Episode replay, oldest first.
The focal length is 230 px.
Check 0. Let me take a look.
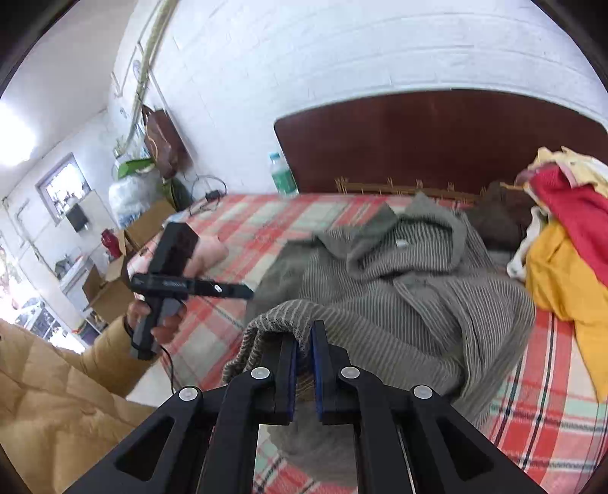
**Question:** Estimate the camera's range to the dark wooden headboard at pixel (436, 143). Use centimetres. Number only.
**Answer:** 41.4

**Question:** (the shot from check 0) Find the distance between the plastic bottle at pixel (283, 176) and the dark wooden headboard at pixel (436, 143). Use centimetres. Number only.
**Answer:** 53.0

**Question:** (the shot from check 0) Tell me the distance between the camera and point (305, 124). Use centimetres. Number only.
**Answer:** 60.4

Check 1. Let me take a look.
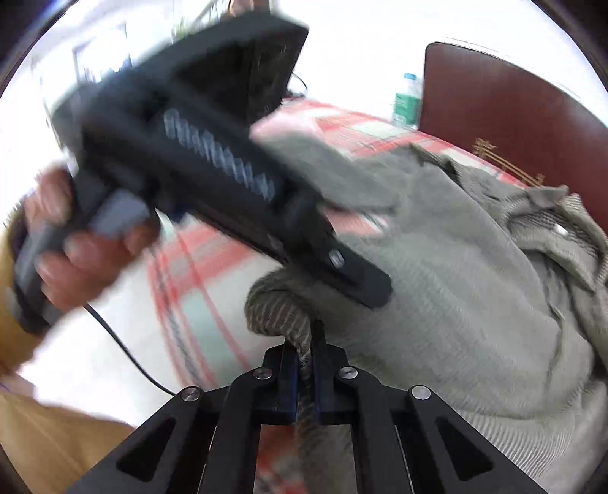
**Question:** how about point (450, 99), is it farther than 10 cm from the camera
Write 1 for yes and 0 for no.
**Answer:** 1

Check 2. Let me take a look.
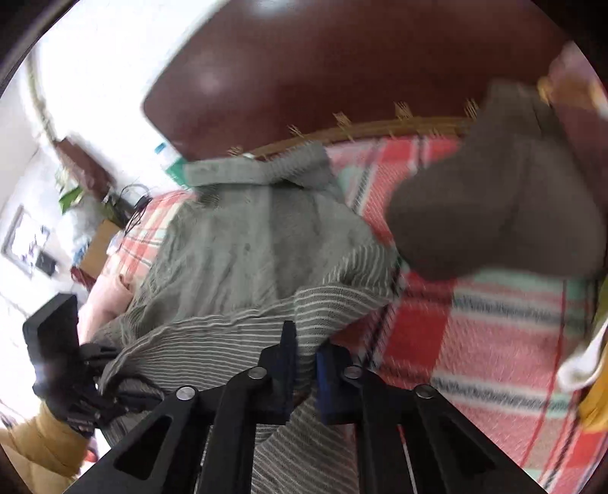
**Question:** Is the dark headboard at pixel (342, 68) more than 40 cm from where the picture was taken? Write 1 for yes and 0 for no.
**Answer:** 0

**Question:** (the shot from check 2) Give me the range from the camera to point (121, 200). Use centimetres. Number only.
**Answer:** 97.7

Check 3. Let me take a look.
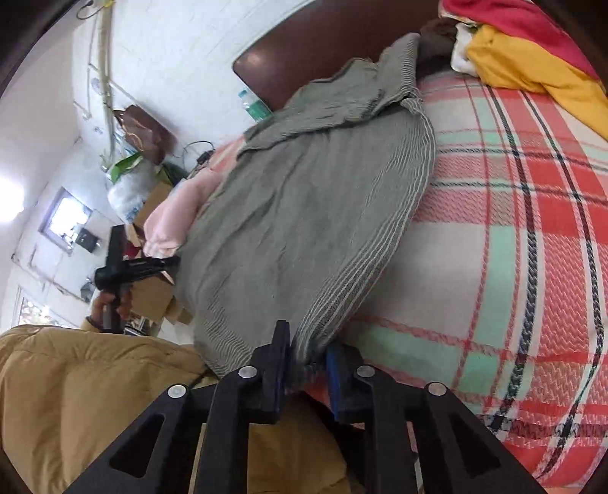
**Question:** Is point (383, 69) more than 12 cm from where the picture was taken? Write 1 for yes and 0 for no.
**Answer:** 1

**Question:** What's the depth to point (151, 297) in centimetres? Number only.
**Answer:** 112.4

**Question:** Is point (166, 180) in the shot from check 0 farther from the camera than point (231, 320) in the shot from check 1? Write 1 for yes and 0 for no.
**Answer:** 1

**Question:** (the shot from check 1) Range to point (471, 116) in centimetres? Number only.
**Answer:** 32.5

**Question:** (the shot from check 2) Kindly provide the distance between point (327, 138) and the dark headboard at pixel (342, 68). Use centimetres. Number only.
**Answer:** 9.8

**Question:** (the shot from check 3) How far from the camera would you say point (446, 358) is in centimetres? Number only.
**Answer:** 10.6

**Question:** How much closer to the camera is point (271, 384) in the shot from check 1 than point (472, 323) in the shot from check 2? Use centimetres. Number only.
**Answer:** 6.0

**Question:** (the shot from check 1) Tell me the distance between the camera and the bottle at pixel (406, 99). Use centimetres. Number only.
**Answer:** 40.9

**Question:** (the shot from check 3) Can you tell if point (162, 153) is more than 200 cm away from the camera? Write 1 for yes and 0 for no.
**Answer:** 0

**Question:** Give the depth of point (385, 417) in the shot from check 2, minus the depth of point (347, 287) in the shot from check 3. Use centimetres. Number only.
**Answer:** -6.3

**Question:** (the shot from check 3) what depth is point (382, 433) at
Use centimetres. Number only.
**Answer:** 4.7

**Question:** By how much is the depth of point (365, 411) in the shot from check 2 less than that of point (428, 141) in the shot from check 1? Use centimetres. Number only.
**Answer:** 32.9

